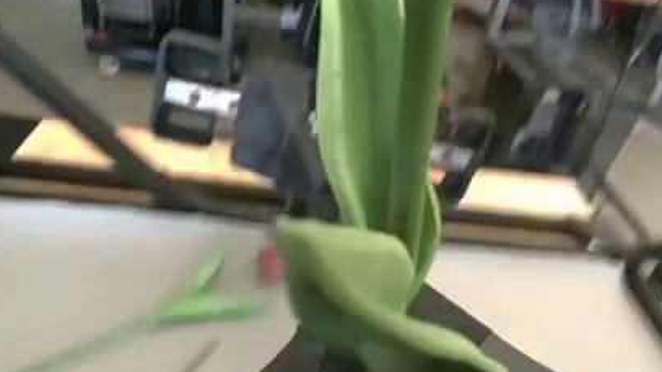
Point (155,44) sits 250.6 cm from the camera.
The range from the camera to point (570,312) is 53.2 cm.
The camera sees point (360,197) at a depth of 8.5 cm.
Relative to the camera, point (545,288) sits at a depth of 55.4 cm.
Measured from the camera, point (285,122) sits behind point (352,177) by 16.5 cm.
